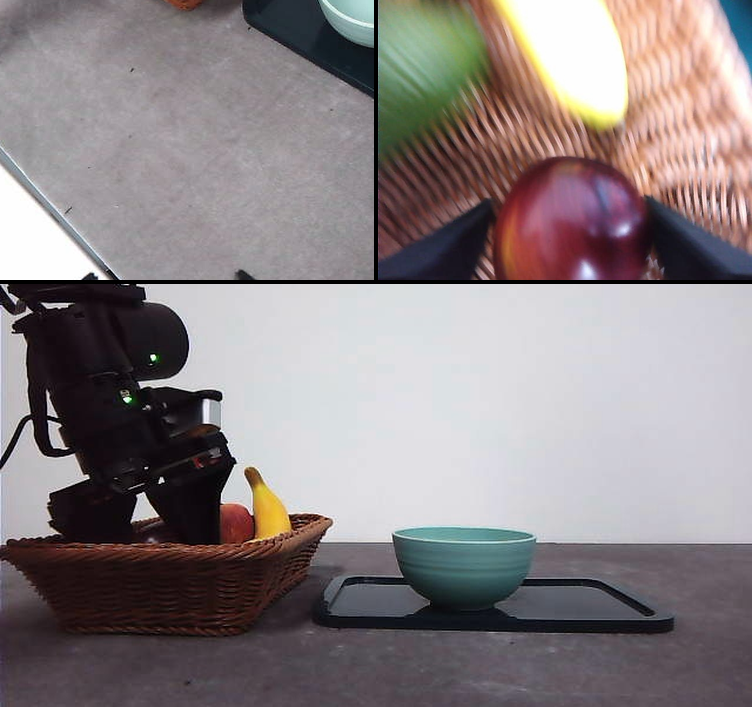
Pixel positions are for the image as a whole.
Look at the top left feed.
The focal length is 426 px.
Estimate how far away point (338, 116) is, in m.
0.356
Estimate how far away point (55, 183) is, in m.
0.414
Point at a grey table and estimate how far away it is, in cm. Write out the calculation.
Location: (232, 176)
Edge pixels: (93, 251), (304, 60)
Apparent size = sqrt((304 - 93)^2 + (251 - 60)^2) = 285 px
Physical size: about 25.4 cm
Depth = focal length * physical size / apparent size = 426 * 25.4 / 285 = 38.0 cm
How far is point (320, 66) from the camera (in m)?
0.375
